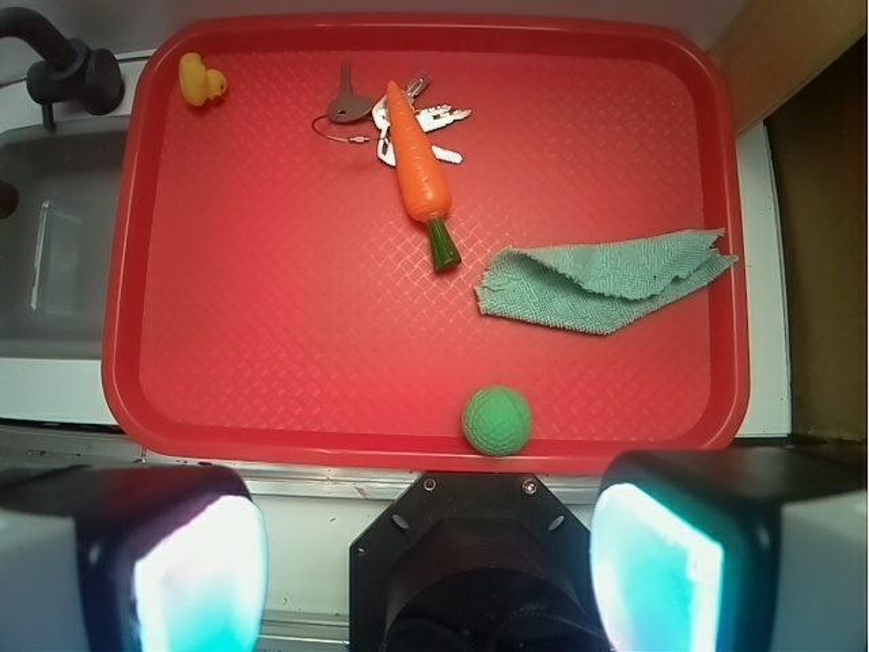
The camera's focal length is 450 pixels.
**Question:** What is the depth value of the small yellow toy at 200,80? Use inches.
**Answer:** I'd say 12 in.

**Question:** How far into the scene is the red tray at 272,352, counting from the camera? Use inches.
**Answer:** The depth is 11 in.

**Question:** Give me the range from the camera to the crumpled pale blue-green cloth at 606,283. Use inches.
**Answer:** I'd say 11 in.

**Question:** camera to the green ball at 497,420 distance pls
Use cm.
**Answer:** 26 cm from the camera.

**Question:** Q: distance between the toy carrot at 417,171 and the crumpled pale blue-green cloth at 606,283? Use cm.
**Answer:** That's roughly 14 cm.

